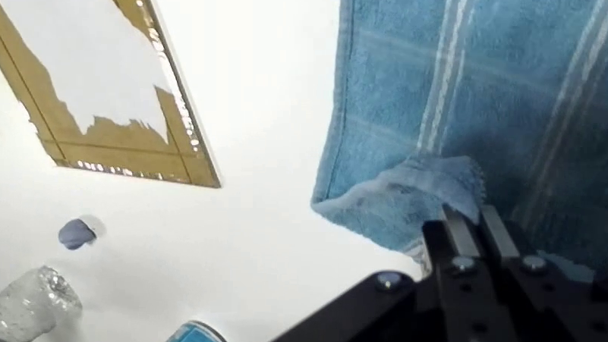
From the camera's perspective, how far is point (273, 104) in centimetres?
31.0

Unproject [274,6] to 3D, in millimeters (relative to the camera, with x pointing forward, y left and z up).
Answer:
(273, 14, 85)

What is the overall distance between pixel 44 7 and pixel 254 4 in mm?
186

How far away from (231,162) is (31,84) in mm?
201

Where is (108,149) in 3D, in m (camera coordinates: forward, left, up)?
(0.436, 0.153, 0.017)

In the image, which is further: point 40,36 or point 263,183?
point 40,36

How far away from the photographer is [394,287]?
0.377ft

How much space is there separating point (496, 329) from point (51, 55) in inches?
15.95

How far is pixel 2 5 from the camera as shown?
0.412 m

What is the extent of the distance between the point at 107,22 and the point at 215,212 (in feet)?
0.489

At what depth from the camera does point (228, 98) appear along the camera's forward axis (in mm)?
330

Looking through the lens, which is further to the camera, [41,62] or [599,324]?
[41,62]

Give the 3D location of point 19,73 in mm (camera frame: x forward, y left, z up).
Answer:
(452, 227, 78)

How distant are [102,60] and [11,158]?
0.769ft

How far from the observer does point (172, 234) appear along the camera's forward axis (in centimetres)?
45.7

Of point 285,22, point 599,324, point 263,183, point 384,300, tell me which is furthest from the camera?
point 263,183

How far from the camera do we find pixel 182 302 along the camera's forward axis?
20.26 inches

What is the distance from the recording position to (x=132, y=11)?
33.6 cm

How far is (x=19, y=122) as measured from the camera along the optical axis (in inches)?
19.68

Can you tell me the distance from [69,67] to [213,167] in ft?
0.438

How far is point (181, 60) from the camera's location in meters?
0.338

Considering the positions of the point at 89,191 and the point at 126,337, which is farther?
the point at 126,337

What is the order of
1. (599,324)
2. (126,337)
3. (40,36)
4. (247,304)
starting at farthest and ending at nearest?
(126,337) → (247,304) → (40,36) → (599,324)
